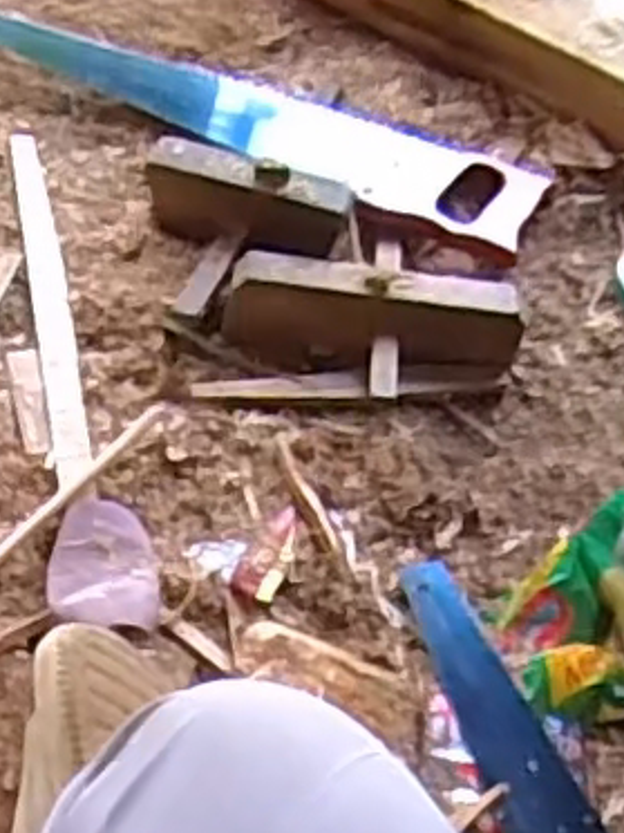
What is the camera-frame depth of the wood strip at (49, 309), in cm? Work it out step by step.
Edge pixels: (30, 134), (73, 476)
Real size across the view ≈ 23.7 cm
Size in the image = √((73 - 30)² + (476 - 134)²) = 345 px
Focal length ≈ 1300 px
Depth = focal length · real size / size in the image = 1300 · 23.7 / 345 = 89.3 cm
